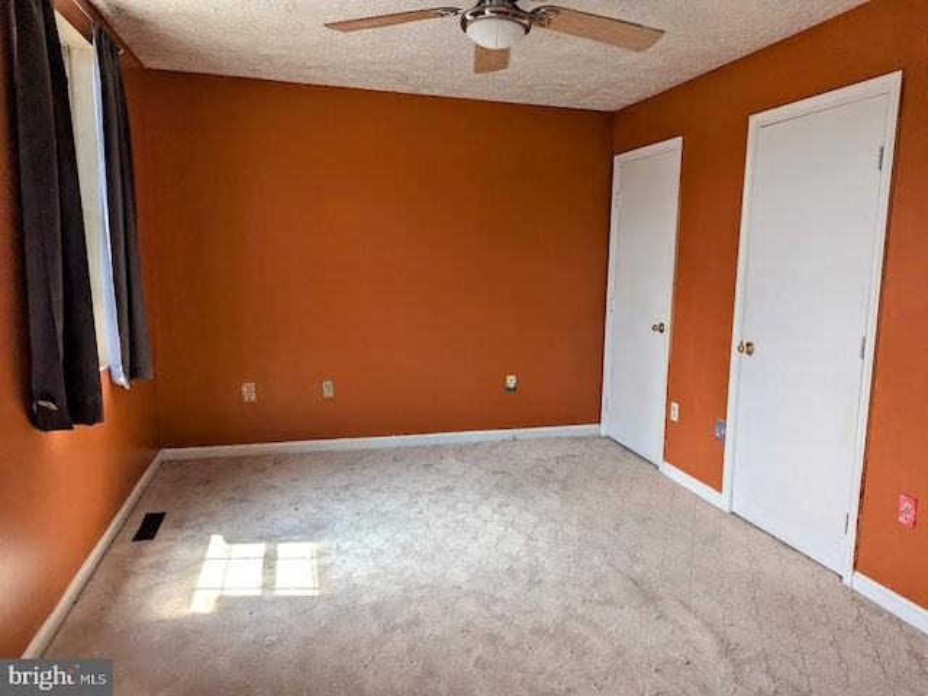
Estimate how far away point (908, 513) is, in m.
2.299
